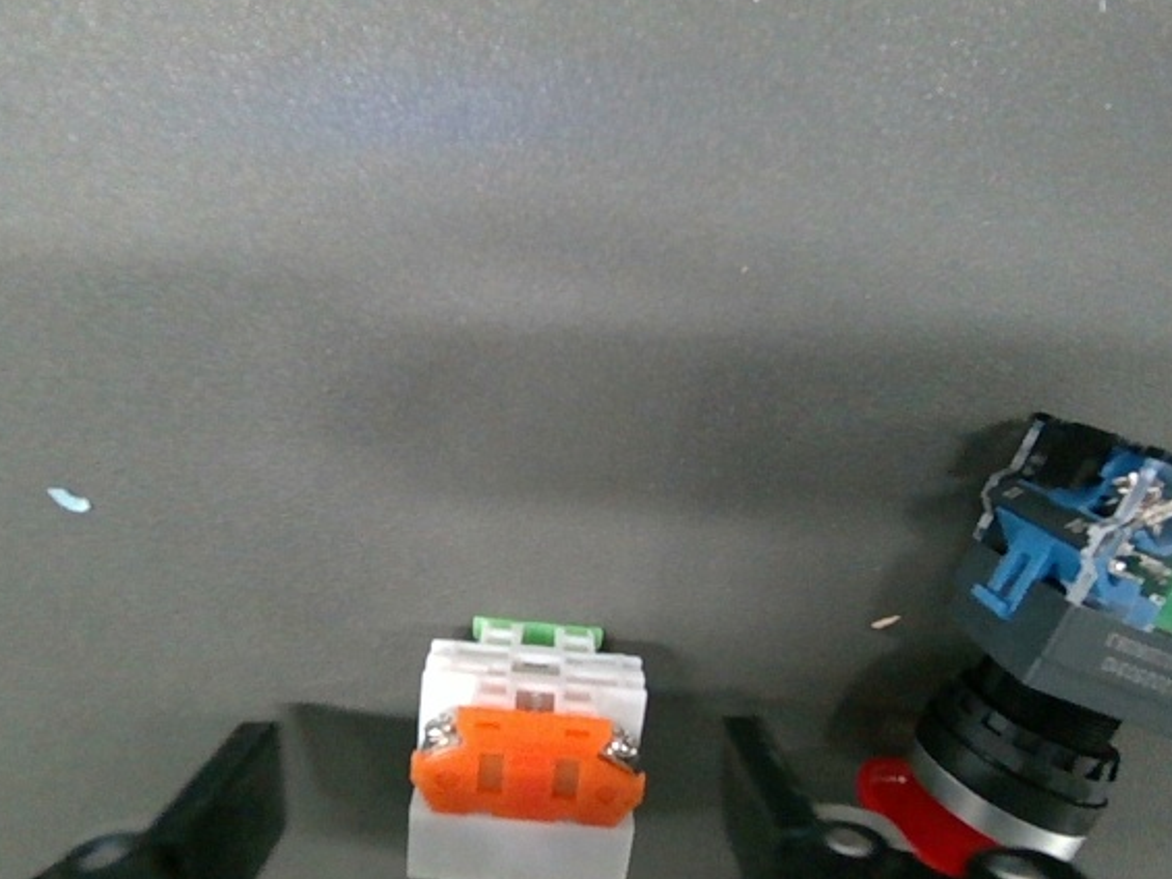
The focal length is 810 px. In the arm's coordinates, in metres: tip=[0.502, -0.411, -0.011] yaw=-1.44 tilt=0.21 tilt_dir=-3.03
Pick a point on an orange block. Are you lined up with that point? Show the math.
Orange block: at (521, 766)
Where the gripper would land: (505, 777)
Offset right in the picture ≈ 0.005 m
Offset up in the picture ≈ 0.028 m
Picture right, in the arm's axes = (cos(yaw), sin(yaw)) = (cos(-1.44), sin(-1.44)) = (0.130, -0.991)
Picture up, in the arm's axes = (-sin(yaw), cos(yaw)) = (0.991, 0.130)
Move = offset right * picture right + offset up * picture up = 0.005 * (0.130, -0.991) + 0.028 * (0.991, 0.130) = (0.028, -0.001) m
Goal = tip + move = (0.502, -0.411) + (0.028, -0.001) = (0.530, -0.412) m
Distance to move = sqrt(0.028^2 + (-0.001)^2) = 0.028 m
Lined up (within 0.02 m)? 0.028 >= 0.02, so no
